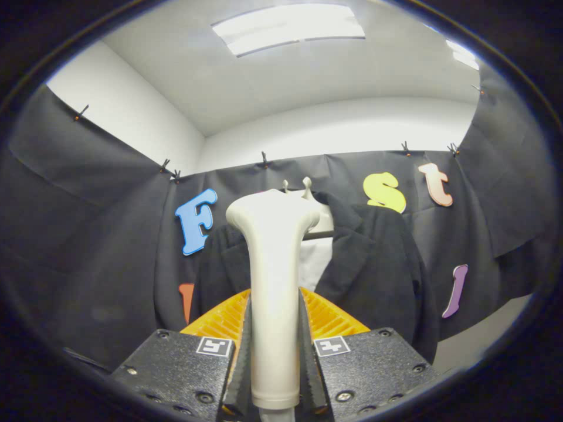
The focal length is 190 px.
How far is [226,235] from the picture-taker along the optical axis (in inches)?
13.62

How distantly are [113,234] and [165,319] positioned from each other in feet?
1.668

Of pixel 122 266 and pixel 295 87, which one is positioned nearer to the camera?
pixel 122 266

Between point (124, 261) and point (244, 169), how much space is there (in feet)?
2.710

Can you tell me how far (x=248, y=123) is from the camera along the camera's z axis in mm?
1862

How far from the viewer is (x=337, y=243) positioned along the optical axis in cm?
28.9

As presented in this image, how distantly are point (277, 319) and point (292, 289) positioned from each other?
0.084 ft

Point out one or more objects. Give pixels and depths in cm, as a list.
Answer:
- garment steamer [273, 281]: 11.5 cm

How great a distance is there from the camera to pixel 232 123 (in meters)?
1.901

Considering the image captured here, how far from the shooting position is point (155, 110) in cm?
127.0

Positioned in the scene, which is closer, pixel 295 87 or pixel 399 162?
pixel 399 162

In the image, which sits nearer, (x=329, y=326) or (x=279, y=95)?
(x=329, y=326)

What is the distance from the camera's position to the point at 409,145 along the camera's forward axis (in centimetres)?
93.4

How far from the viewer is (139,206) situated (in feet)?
2.533

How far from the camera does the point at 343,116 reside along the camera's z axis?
1428mm

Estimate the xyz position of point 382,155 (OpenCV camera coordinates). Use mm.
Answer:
(562, -362, 924)

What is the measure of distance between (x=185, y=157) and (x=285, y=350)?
6.533 feet

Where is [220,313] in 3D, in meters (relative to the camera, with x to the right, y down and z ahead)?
(-0.036, 0.070, 0.095)
